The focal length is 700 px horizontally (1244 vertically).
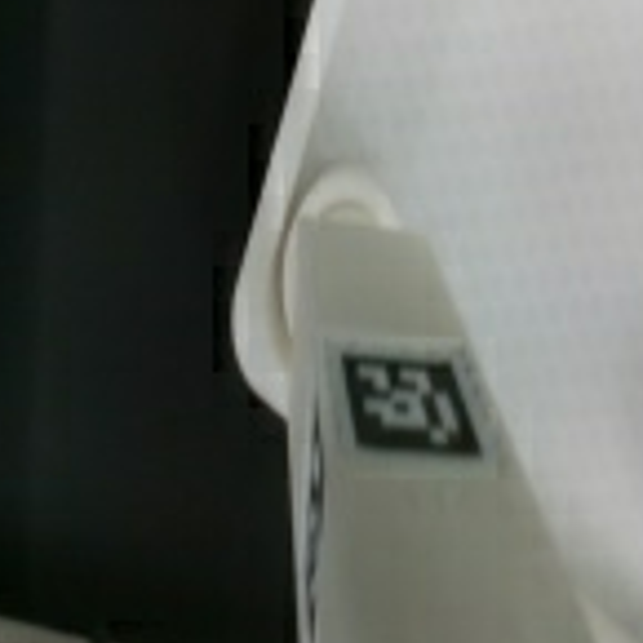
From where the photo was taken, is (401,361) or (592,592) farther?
(592,592)

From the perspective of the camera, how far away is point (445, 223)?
21.1 centimetres

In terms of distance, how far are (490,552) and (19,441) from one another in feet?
0.578

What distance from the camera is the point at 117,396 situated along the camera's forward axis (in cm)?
22.3

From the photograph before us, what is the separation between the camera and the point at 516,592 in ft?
0.291

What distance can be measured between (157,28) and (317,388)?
0.116 m

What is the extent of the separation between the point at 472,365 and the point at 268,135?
10.3 cm

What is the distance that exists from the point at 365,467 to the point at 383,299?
4.0cm

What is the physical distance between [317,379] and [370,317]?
0.019 m

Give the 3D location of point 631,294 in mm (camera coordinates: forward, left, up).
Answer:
(212, -96, 5)

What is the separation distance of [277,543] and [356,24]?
95 millimetres

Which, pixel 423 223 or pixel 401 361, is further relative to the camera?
pixel 423 223

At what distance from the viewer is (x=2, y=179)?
0.711 feet

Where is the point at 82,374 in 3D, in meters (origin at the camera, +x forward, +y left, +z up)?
(0.222, 0.074, -0.009)

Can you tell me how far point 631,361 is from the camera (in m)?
0.214

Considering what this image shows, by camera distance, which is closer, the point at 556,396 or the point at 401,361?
the point at 401,361

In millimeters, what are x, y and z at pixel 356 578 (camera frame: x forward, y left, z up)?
(89, -5, -18)

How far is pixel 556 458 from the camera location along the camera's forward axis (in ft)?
0.712

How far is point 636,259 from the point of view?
0.211m

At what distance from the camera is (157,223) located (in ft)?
0.710

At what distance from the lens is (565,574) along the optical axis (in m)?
0.091
